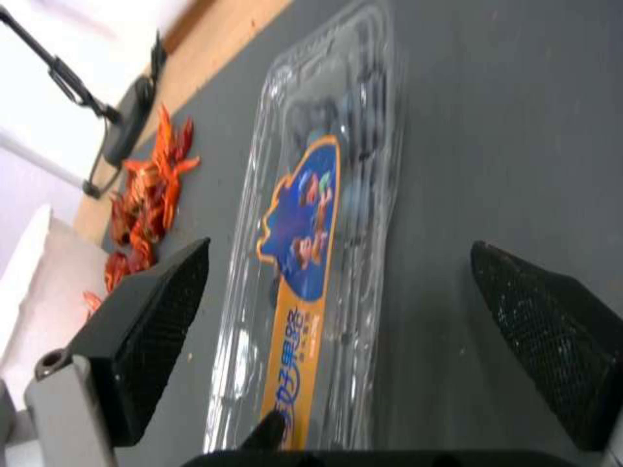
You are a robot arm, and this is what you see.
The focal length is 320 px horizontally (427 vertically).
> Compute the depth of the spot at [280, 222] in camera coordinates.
7.5 inches
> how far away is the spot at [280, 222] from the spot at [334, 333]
2.3 inches
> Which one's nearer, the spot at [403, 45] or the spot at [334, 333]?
the spot at [334, 333]
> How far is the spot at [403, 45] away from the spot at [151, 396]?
8.4 inches
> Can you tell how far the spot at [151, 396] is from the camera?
3.2 inches
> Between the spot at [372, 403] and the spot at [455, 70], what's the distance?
5.8 inches
